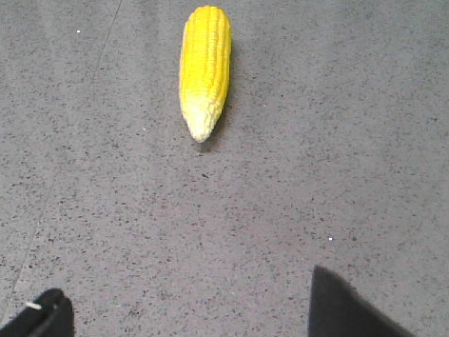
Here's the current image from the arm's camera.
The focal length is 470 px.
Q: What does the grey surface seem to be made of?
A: Speckled stone or concrete
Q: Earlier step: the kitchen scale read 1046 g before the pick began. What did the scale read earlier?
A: The kitchen scale read 1046 g.
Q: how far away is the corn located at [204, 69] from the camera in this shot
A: about 0.423 meters
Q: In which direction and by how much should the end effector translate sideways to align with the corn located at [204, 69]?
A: right: 0.012 meters
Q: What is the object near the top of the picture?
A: It looks like a yellow ear of corn, possibly a toy.
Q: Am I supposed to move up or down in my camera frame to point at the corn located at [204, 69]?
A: up
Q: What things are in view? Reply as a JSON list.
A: ["yellow corn cob", "grey speckled surface", "dark gripper fingers"]
